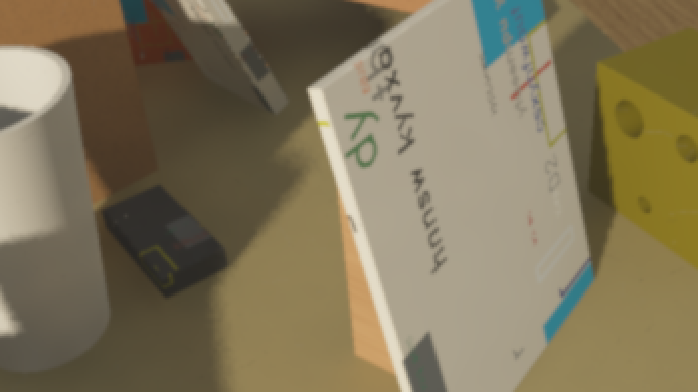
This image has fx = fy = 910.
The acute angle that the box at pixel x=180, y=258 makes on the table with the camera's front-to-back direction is 33°.
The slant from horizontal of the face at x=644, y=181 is 90°.
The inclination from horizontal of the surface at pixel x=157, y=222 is 0°.
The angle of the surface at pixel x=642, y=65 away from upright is 90°.
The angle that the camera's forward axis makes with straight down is 53°.
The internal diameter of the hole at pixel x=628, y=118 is 17 mm.
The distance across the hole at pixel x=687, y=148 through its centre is 12 mm.
